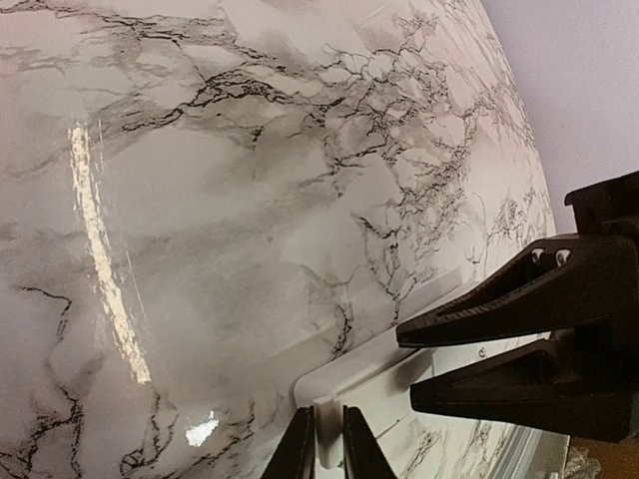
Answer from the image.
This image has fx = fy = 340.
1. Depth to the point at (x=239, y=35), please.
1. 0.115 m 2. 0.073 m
1
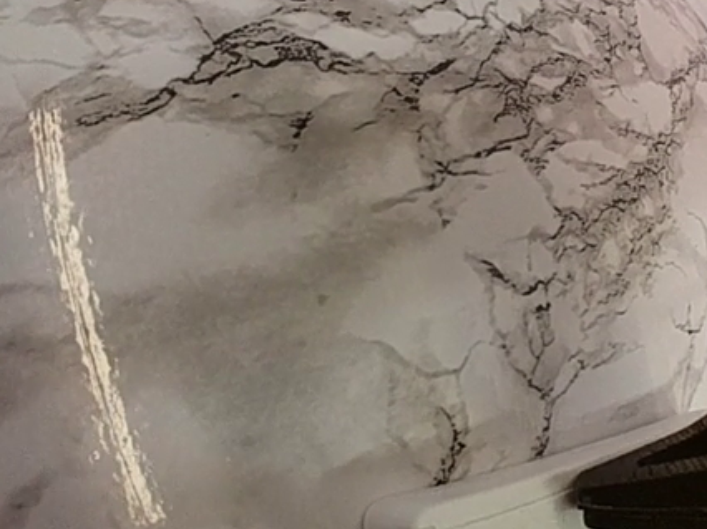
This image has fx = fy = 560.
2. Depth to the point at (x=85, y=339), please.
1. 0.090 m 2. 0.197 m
1
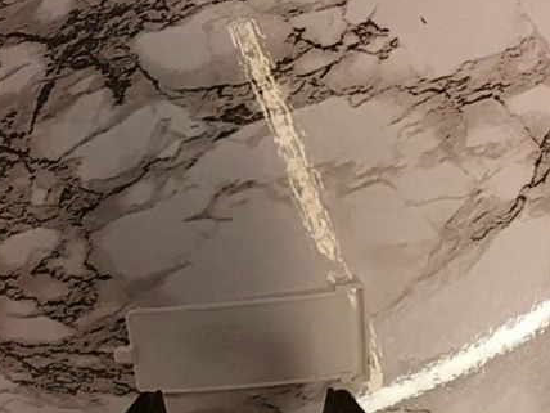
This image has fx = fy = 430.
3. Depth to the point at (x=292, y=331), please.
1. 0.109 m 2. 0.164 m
1
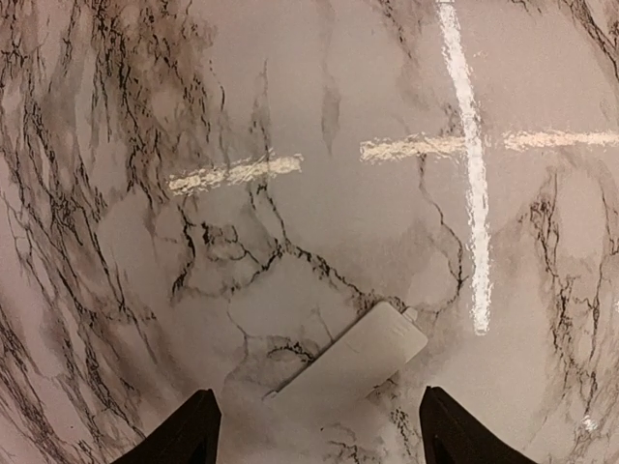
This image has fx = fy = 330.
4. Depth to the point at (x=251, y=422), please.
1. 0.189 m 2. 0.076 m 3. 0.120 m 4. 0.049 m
3
